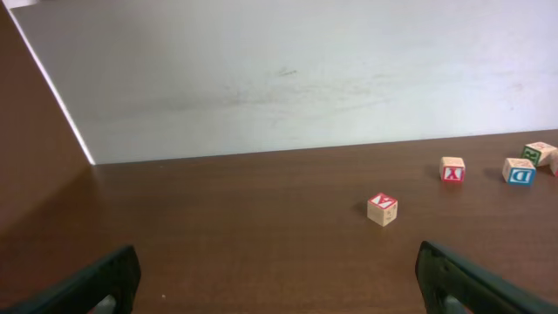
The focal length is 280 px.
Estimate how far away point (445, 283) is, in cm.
7.8
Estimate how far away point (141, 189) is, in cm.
57.5
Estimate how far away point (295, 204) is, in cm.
46.8
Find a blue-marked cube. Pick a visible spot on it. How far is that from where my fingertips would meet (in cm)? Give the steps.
Where the fingertips would meet: pixel (276, 257), depth ≈ 9.5 cm
Blue-marked cube: pixel (518, 173), depth ≈ 43.2 cm
Forward = object depth − fingertip depth = 43.2 − 9.5 = 33.7 cm
Right of the fingertips ≈ 37.0 cm
Down from the fingertips ≈ -1.0 cm
Distance = √(forward² + right² + down²) = √(33.7² + 37.0² + (-1.0)²) = 50.1 cm
